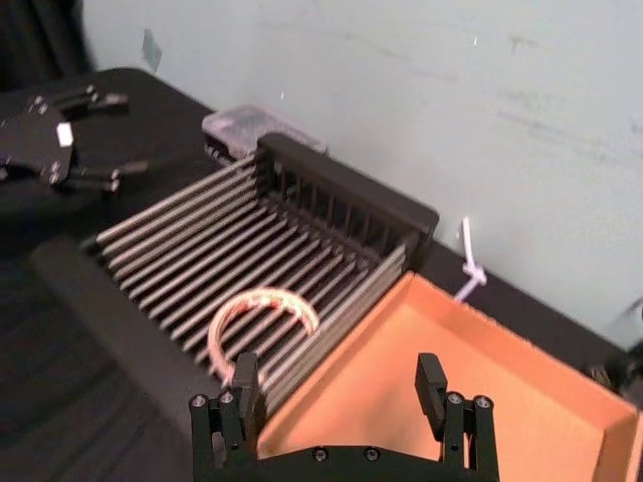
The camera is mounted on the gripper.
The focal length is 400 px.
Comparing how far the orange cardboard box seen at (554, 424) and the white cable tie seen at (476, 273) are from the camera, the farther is the white cable tie.
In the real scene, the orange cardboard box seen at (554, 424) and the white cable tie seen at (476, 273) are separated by 15 centimetres, point to point.
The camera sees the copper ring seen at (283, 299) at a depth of 36 centimetres.
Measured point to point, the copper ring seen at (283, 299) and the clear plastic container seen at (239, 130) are 27 centimetres apart.
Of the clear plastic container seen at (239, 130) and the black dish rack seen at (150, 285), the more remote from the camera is the clear plastic container.
